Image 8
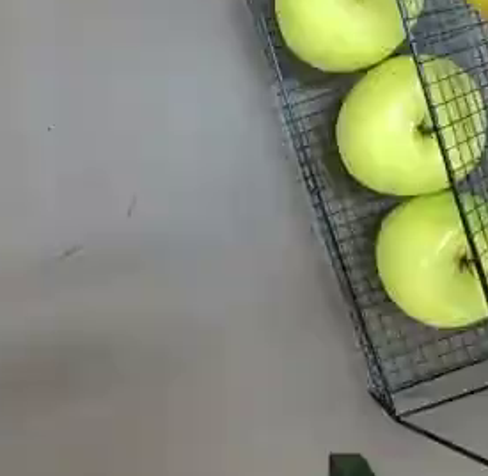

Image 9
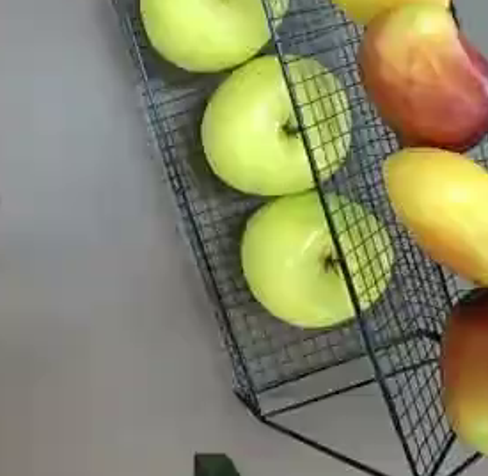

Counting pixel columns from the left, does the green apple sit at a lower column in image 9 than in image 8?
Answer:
yes
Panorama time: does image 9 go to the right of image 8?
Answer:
yes
